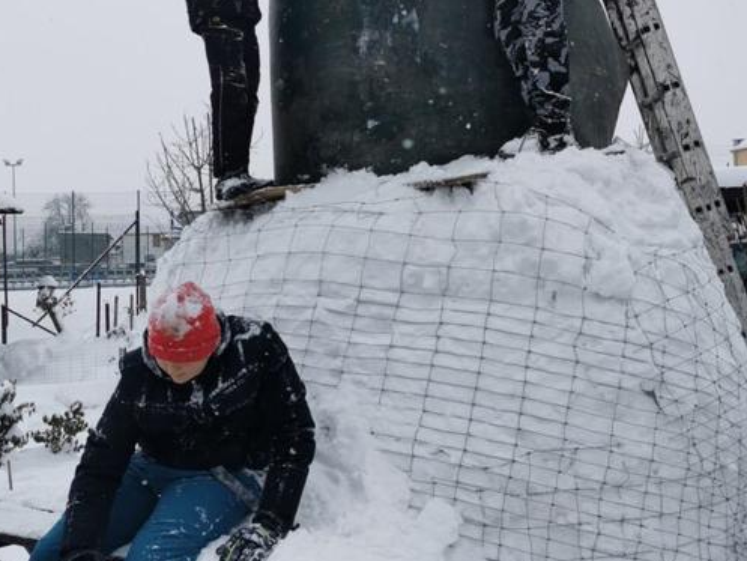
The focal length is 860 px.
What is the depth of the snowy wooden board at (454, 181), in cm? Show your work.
Edges: (411, 186), (488, 175)
Physical span ~ 32.3 cm
Apparent span = sqrt((488 - 411)**2 + (186 - 175)**2) = 78 px
Depth = focal length * physical span / apparent span = 860 * 32.3 / 78 = 356.1 cm
